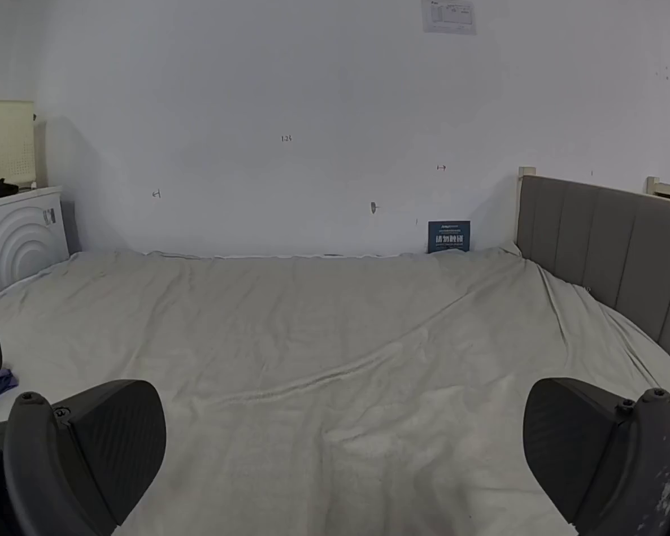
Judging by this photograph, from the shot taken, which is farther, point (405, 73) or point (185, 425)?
point (405, 73)

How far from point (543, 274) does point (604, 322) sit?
30.6 cm

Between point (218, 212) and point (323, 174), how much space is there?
1.576 ft

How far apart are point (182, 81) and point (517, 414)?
155.5 cm

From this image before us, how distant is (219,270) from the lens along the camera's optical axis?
1074 millimetres

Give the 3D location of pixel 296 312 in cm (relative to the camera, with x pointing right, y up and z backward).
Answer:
(-9.3, -10.9, -77.5)

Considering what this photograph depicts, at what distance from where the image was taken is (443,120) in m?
1.10

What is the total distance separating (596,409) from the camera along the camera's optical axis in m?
0.05

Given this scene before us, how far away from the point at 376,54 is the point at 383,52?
0.098 feet

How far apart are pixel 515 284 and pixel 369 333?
1.495 ft

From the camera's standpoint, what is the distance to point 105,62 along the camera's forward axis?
1.10 metres

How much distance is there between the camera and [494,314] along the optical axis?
675mm

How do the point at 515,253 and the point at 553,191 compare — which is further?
the point at 515,253

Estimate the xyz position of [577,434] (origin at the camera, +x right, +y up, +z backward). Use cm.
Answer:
(5.8, -4.4, -5.8)

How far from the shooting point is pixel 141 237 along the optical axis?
137.3 centimetres

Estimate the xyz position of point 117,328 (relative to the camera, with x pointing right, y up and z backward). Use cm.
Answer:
(-52.3, -16.1, -66.1)

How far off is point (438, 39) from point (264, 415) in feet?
4.36

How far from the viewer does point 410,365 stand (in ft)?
1.81

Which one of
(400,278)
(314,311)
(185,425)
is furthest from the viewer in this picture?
(400,278)

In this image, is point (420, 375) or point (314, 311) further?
point (314, 311)

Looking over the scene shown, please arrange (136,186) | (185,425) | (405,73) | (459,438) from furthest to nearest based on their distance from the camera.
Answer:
(136,186) → (405,73) → (185,425) → (459,438)

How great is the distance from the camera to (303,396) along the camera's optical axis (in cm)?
50.1

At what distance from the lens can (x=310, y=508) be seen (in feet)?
1.03
